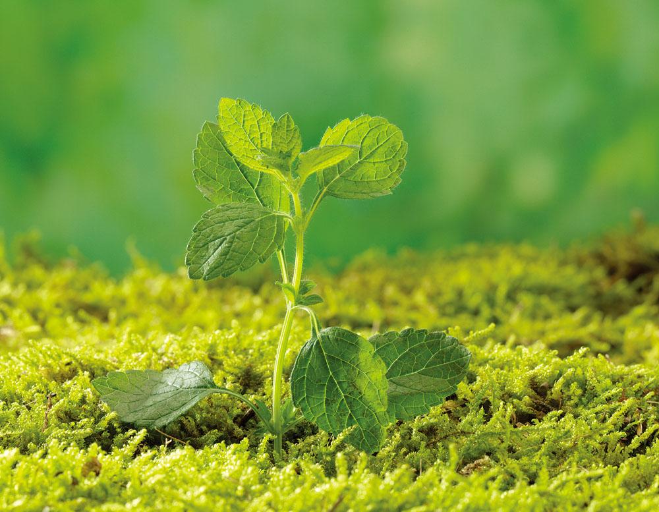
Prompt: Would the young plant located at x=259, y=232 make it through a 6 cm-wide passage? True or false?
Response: false

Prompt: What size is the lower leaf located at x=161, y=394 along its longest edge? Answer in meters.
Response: I'd say 0.045 m.

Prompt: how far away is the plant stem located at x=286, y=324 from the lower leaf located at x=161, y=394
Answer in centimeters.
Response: Estimated: 4.0 cm.

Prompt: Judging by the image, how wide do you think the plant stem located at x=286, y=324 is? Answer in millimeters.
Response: Close to 2 mm.

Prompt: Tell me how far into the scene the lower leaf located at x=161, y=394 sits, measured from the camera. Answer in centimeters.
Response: The lower leaf located at x=161, y=394 sits about 27.2 cm away.

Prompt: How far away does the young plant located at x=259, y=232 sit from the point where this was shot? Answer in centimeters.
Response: Around 25.5 cm.

